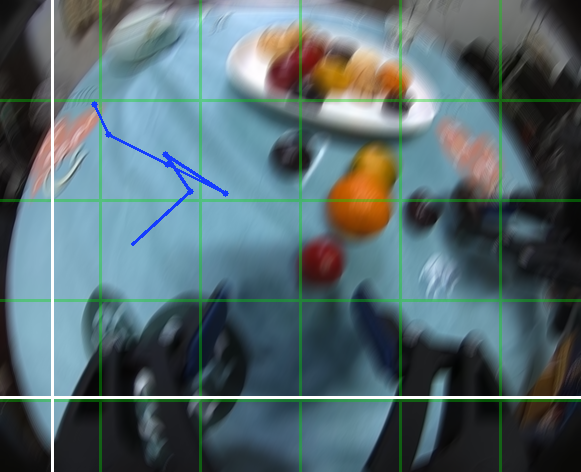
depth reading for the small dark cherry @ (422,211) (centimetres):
16.1
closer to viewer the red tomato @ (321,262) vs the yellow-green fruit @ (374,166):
red tomato
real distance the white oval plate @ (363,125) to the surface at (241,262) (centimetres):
14.0
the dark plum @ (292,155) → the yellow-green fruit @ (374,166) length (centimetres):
6.2
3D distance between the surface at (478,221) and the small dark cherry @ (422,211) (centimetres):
5.3
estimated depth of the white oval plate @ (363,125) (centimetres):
15.8
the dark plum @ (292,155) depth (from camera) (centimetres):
16.1
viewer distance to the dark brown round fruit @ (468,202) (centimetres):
13.8
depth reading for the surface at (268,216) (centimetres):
16.1
